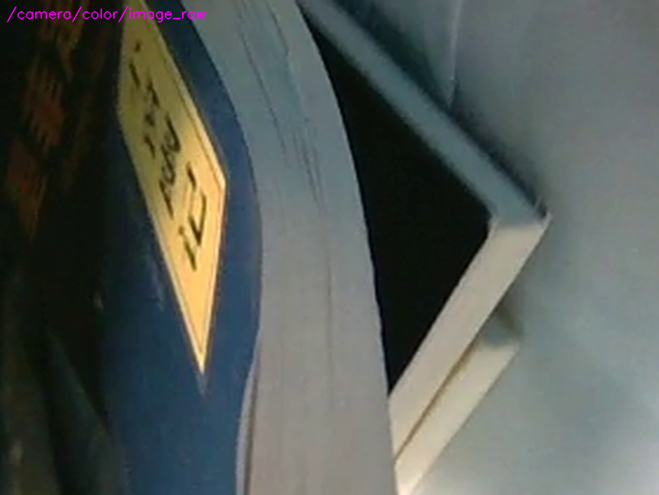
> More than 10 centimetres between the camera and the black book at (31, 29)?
Yes
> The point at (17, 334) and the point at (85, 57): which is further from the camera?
The point at (17, 334) is the more distant one.
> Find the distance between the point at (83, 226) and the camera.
Roughly 24.5 centimetres from the viewpoint.
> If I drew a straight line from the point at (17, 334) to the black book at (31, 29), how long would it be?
Best guess: 9.8 centimetres.
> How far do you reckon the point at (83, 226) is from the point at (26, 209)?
I'd say 3.6 centimetres.
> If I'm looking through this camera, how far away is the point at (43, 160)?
Depth: 26.0 centimetres.
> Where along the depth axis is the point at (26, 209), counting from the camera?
Estimated at 27.1 centimetres.
